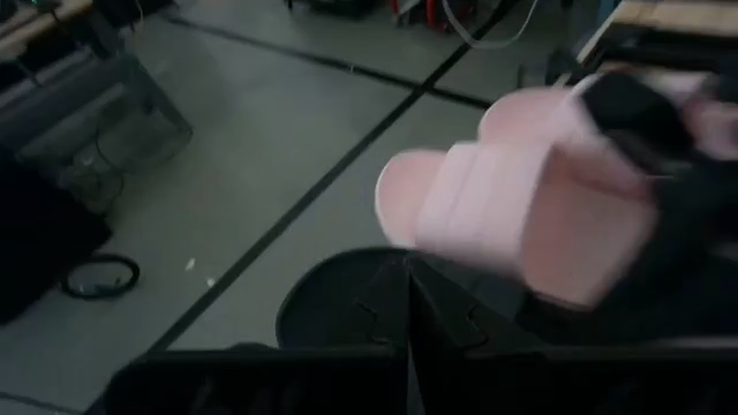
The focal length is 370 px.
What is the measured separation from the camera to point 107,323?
1.566 m

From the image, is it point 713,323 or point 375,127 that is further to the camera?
point 375,127

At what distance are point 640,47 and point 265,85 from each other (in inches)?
91.05

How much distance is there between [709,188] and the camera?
0.141 meters

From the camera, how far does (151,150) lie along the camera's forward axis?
2.305m

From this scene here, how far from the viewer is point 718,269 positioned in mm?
139

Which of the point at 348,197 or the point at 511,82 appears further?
the point at 511,82

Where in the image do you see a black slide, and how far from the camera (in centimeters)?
[637,113], 16.8 centimeters

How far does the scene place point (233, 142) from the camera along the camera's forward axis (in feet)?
7.111

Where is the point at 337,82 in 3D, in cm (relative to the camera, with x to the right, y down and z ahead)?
(-21.5, -80.0, 232.0)

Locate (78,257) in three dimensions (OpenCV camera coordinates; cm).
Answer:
(-142.3, 22.7, 179.5)

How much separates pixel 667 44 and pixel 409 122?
4.636 feet

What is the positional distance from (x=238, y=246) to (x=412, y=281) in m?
1.694

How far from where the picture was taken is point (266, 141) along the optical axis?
2104mm

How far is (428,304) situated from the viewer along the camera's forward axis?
0.249 ft

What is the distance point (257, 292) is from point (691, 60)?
56.48 inches

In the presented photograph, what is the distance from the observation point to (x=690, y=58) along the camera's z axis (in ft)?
1.672

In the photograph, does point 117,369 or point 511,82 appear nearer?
point 117,369
